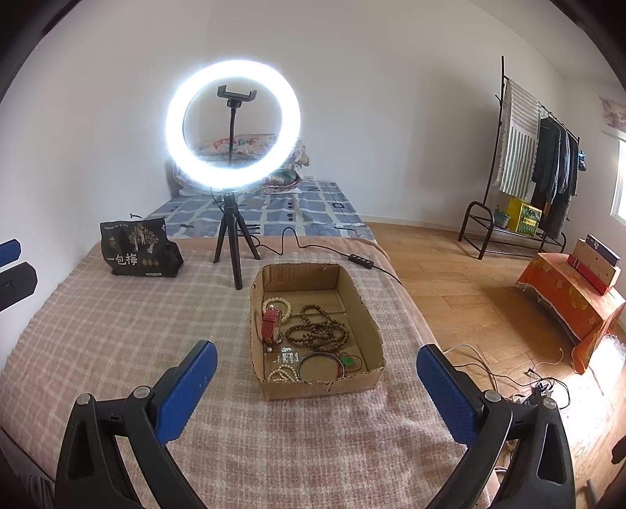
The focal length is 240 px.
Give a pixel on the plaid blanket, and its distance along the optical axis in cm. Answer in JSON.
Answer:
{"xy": [117, 333], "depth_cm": 34.1}

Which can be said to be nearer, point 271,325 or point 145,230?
point 271,325

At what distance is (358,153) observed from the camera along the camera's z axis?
160.9 centimetres

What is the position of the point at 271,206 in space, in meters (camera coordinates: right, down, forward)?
(-0.199, -0.303, 1.066)

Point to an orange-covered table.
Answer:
[567,301]

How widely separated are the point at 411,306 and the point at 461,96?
1965 millimetres

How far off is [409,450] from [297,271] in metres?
0.38

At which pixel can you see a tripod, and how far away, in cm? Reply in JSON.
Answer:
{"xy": [232, 250], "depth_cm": 50.4}

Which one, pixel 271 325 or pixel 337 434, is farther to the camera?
pixel 271 325

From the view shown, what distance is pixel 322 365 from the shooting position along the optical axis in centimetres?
34.5

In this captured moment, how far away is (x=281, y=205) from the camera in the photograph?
3.566 feet

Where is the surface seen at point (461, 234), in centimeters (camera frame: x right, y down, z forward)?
(124.3, -31.8, 175.6)

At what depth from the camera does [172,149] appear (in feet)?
1.18

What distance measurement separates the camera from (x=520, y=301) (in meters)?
1.08

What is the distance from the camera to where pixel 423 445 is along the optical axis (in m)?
0.23

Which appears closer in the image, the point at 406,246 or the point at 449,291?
the point at 449,291

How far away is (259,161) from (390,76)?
161.5 centimetres

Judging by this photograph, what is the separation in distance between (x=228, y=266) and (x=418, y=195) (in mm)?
1744

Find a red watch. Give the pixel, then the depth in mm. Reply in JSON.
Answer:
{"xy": [271, 323], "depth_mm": 350}

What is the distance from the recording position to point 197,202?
1084 mm

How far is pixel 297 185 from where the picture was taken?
1264 mm

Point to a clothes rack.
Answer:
(528, 176)

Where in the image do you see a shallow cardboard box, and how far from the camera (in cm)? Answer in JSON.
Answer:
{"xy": [364, 309], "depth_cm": 38.2}
